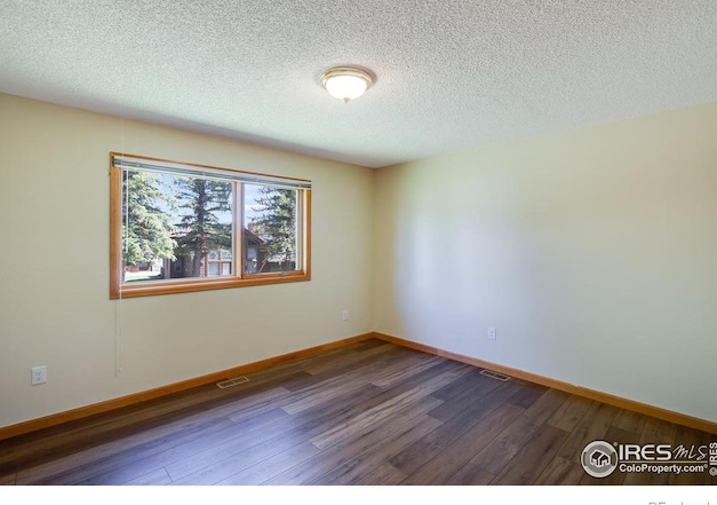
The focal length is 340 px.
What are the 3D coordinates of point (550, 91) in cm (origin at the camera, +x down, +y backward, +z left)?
(-104, -223, -123)

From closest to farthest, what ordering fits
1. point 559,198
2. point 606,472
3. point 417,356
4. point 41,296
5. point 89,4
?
1. point 89,4
2. point 606,472
3. point 41,296
4. point 559,198
5. point 417,356

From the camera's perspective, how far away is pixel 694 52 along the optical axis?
1758 mm

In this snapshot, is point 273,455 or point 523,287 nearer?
point 273,455

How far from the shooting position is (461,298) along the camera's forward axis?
12.4ft

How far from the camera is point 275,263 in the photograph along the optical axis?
3.79 meters

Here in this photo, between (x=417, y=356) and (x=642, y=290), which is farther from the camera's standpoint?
(x=417, y=356)

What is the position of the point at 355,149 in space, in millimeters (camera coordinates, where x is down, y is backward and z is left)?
(-1082, -3621, 39)

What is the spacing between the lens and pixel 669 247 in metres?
2.55

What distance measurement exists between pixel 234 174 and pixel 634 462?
3.68 metres

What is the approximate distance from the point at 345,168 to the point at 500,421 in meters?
3.13

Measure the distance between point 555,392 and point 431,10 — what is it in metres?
3.07

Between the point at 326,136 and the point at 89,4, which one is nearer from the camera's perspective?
the point at 89,4

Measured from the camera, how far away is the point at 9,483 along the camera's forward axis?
179cm

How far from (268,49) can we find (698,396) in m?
3.58

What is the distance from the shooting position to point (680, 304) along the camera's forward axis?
250 centimetres

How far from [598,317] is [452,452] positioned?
176 centimetres

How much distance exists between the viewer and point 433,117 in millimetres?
2701

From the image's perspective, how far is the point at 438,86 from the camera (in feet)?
7.08

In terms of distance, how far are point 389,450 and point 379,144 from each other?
2.65 meters

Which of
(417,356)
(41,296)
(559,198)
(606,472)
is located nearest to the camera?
(606,472)

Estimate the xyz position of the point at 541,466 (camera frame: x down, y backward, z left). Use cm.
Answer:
(123, -198, -105)

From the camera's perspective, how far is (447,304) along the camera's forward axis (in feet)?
12.8
